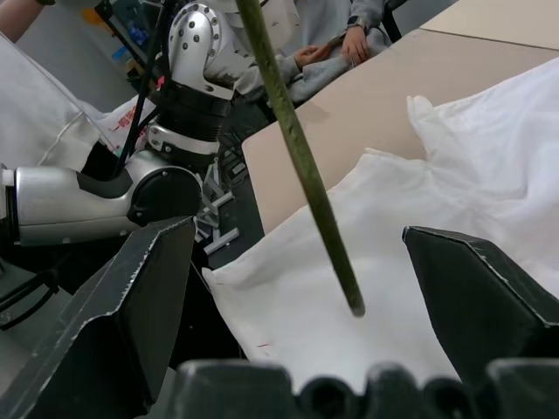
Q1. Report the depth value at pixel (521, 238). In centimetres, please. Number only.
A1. 22.6

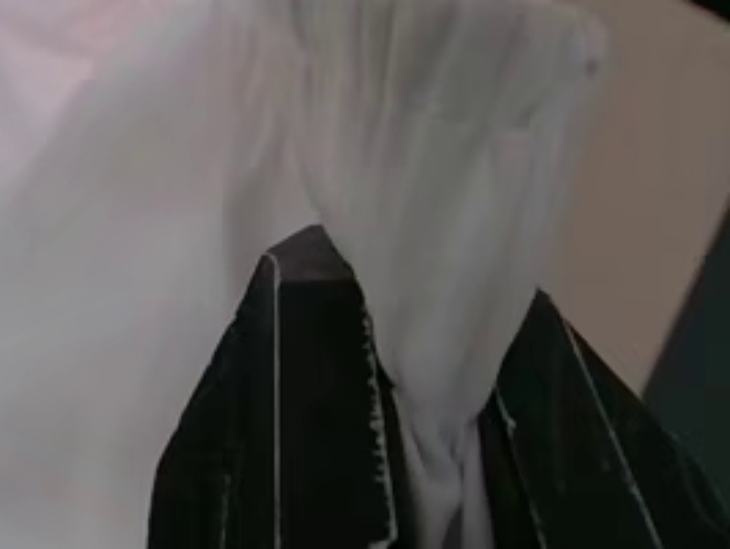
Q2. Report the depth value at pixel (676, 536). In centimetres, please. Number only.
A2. 6.4

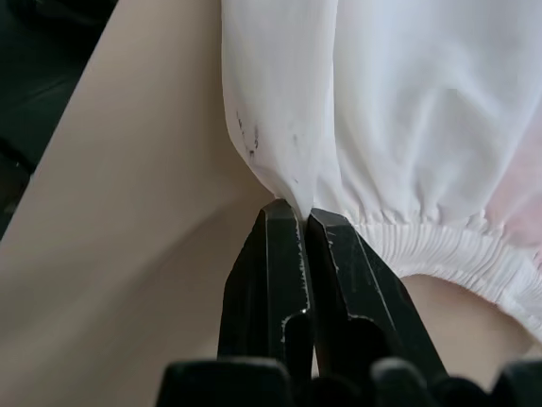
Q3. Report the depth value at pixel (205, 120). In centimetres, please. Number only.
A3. 10.6

